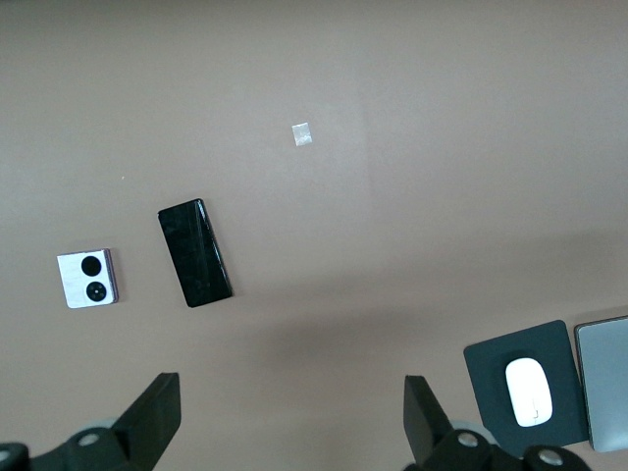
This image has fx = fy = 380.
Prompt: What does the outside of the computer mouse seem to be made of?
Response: It seems to be made of smooth plastic.

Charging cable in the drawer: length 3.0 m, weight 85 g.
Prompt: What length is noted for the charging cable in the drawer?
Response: The charging cable's length is noted as 3.0 m.

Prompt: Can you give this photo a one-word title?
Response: Gadgets

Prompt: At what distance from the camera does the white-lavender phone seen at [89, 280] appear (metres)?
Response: 0.575 metres

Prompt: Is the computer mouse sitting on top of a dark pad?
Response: Yes, the mouse is resting on a dark pad.

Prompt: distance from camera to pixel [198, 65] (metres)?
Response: 0.550 metres

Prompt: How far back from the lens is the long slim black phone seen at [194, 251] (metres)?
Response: 0.575 metres

